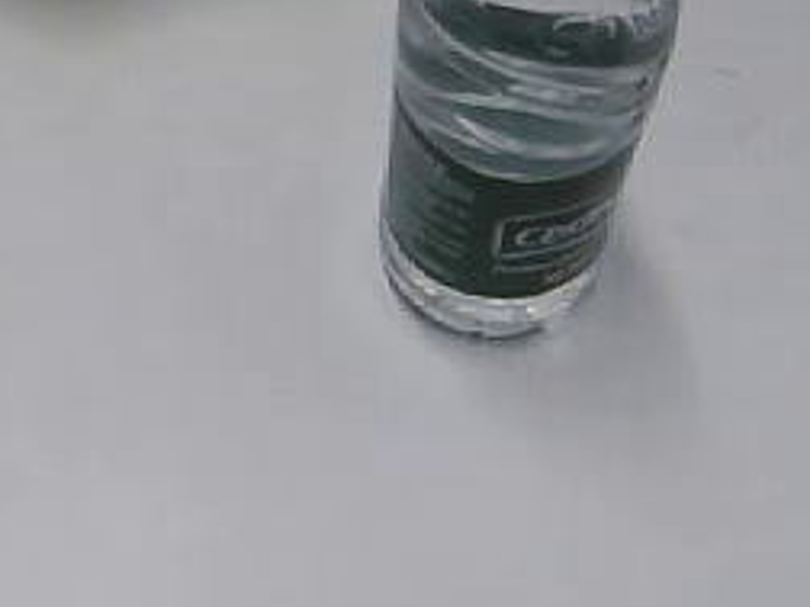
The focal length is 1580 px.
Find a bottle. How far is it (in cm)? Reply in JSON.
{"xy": [535, 62], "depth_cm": 31.3}
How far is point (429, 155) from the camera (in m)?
0.349
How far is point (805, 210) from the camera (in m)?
0.435
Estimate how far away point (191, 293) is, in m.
0.417
